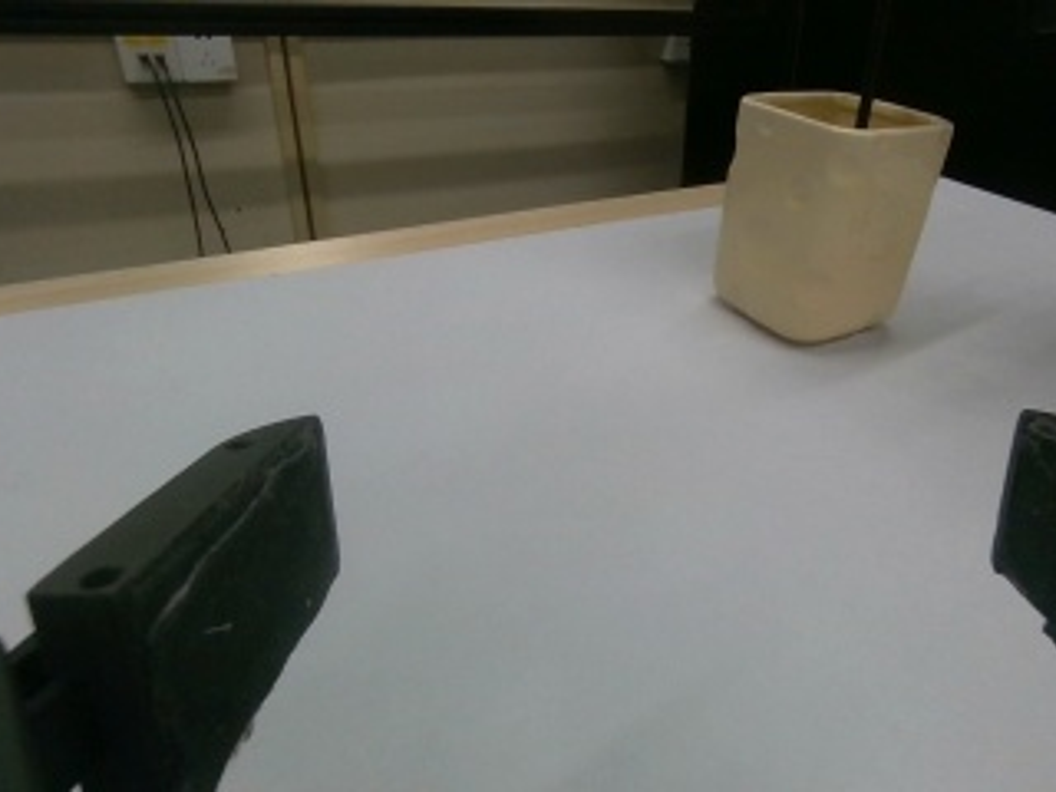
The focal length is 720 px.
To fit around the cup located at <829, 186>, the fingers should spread 96 mm.
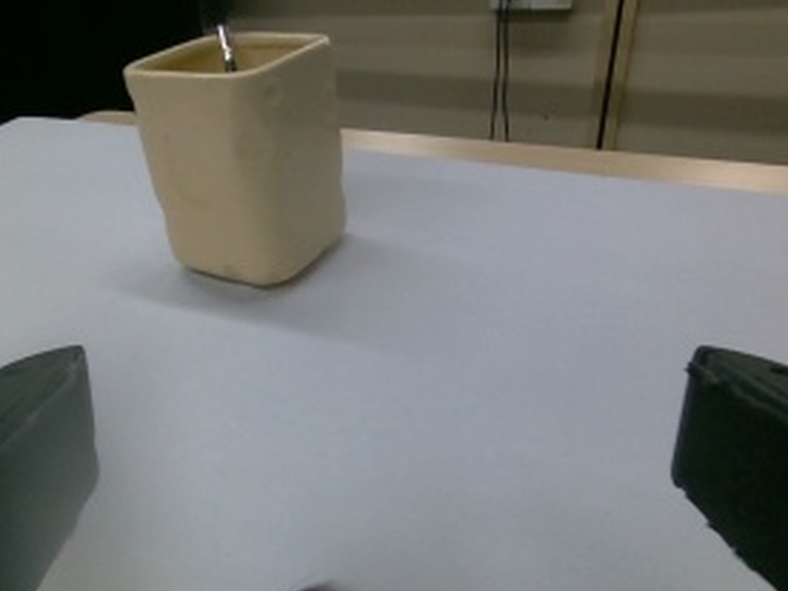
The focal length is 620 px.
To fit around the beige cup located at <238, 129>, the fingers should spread 96 mm.
